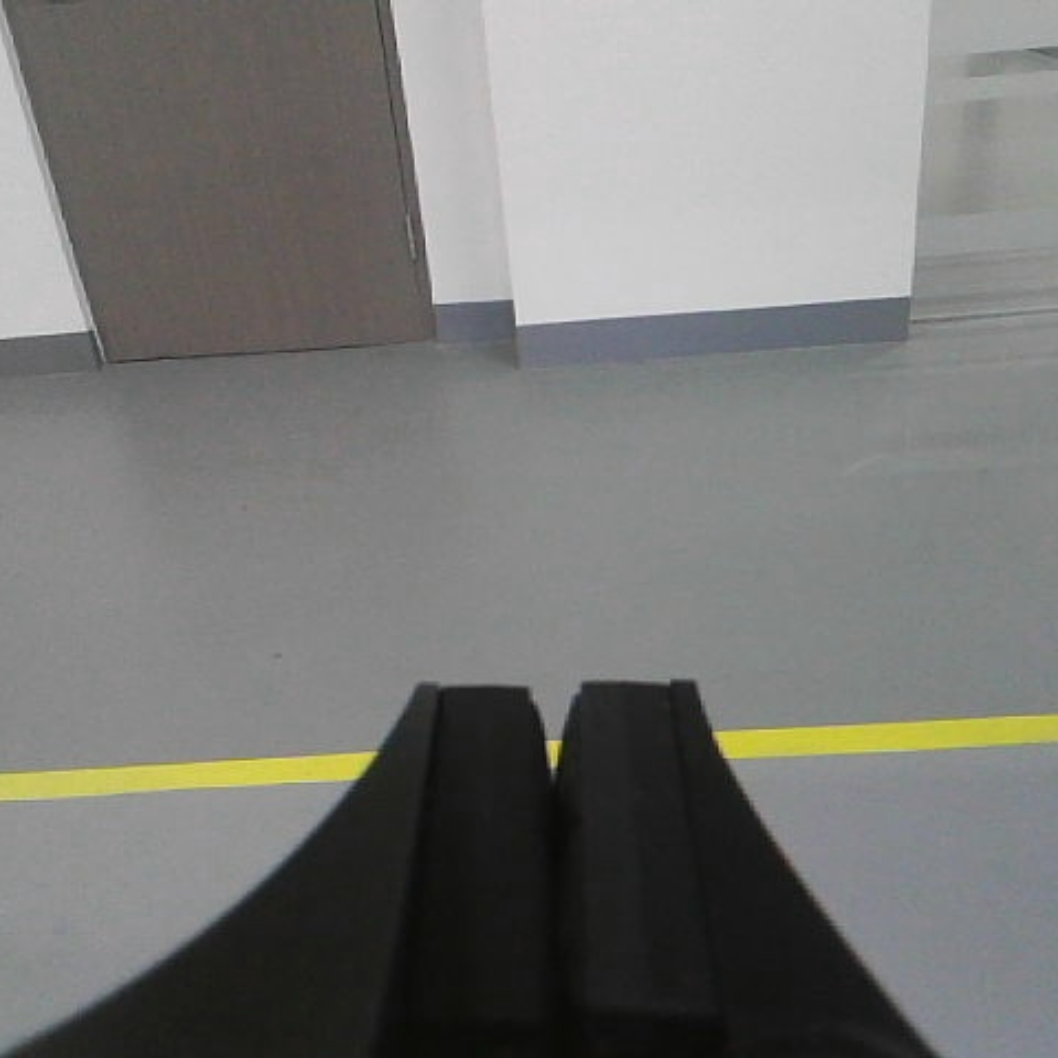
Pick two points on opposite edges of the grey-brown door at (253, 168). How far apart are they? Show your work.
Actual size ≈ 89.4 cm
Edges: (53, 183), (410, 157)
Apparent size = √((410 - 53)² + (183 - 157)²) = 358 px
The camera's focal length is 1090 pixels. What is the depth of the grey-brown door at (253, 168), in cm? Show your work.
Distance from the camera = focal length × actual size / apparent size = 1090 × 89.4 / 358 = 272.2 cm
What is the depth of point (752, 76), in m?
2.359
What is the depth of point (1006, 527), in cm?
181.4
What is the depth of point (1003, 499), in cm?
189.7
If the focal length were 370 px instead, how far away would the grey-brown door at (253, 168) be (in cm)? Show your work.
Distance from the camera = focal length × actual size / apparent size = 370 × 89.4 / 358 = 92.4 cm
